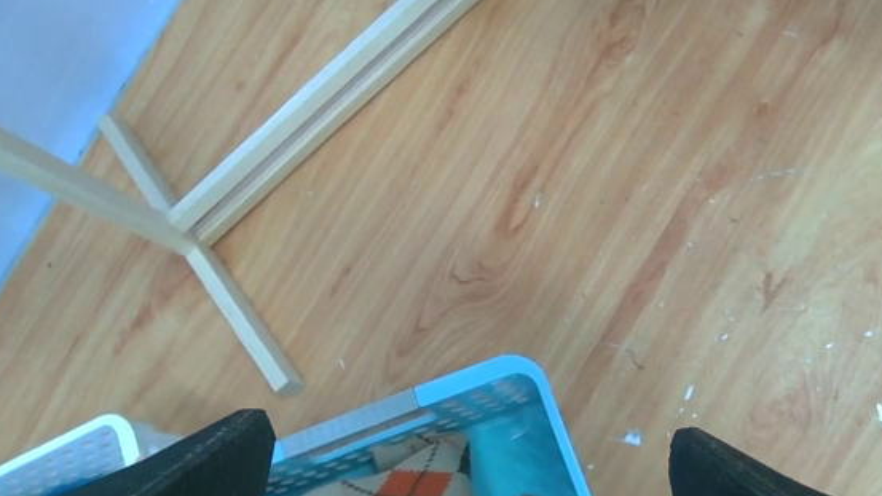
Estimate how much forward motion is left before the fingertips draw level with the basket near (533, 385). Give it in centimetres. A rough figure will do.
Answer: 13 cm.
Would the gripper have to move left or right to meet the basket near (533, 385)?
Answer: Right.
